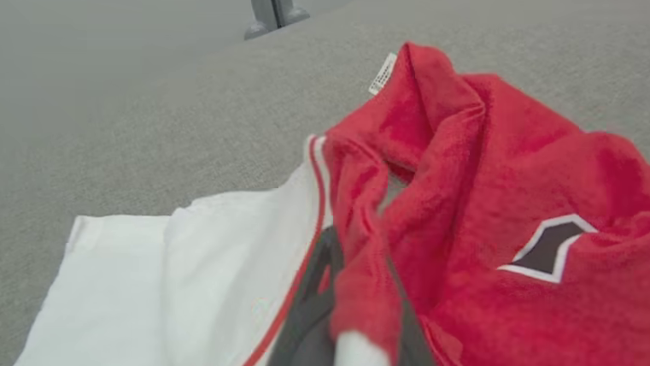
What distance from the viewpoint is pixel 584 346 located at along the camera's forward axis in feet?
0.431

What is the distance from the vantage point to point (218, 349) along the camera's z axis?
151 millimetres

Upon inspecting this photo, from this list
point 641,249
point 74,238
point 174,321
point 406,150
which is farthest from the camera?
point 74,238

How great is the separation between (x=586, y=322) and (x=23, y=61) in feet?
2.179

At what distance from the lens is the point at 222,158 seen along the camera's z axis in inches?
9.86

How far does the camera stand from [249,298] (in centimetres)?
16.2

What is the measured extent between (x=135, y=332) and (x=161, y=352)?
0.019m

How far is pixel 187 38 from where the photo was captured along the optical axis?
24.56 inches

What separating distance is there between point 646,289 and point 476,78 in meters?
0.111

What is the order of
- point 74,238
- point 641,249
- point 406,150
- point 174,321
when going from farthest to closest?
point 74,238, point 406,150, point 174,321, point 641,249

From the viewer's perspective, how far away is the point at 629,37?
0.928ft

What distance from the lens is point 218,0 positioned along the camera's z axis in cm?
60.9

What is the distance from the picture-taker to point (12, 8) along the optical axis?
52.2 centimetres

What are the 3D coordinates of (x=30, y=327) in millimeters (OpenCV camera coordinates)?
(-133, 65, 193)

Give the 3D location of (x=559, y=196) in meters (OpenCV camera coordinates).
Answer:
(0.089, 0.005, 0.153)

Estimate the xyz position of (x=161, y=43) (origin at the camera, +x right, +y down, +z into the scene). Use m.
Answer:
(-0.226, -0.193, 0.614)

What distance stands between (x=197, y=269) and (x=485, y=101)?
0.144m

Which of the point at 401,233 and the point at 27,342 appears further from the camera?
the point at 27,342

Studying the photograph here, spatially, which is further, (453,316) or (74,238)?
(74,238)

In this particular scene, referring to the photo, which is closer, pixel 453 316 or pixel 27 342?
pixel 453 316

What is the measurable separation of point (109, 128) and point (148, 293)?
14.9cm

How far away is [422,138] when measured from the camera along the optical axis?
0.202 m

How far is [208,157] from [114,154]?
65mm
